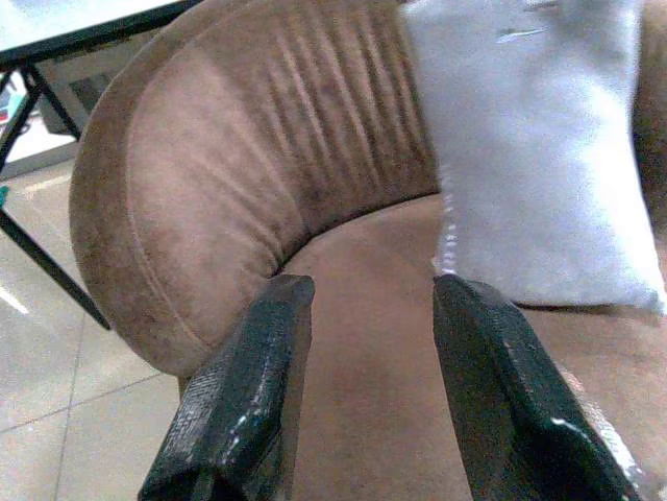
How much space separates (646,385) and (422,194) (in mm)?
415

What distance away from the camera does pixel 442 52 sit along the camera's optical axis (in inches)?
18.72

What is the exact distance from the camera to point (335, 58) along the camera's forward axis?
0.61 meters

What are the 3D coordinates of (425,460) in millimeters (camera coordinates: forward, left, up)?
(447, -92, -220)

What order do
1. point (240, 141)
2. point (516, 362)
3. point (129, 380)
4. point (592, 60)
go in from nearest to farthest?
point (516, 362)
point (592, 60)
point (240, 141)
point (129, 380)

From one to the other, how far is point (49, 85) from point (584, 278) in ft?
4.62

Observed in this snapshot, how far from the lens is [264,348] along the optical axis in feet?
0.22

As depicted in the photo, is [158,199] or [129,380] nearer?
[158,199]

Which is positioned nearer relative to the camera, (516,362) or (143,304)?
(516,362)

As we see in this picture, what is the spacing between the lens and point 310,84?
0.61m

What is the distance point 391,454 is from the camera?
457 mm

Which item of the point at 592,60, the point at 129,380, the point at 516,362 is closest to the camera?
the point at 516,362

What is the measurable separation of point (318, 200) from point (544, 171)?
341 millimetres

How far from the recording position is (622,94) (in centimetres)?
45.9

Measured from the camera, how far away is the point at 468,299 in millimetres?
82

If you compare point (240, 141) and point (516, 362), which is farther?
point (240, 141)

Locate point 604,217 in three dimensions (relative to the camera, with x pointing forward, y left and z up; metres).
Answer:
(0.448, -0.283, 0.037)

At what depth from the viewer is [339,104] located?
2.062ft

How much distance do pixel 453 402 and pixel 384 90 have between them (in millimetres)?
614

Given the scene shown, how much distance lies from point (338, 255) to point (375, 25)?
13.57 inches

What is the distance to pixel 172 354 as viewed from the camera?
0.51 metres

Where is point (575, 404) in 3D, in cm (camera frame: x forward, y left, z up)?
(6.0, -3.4, -2.1)

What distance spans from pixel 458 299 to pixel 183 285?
456 millimetres
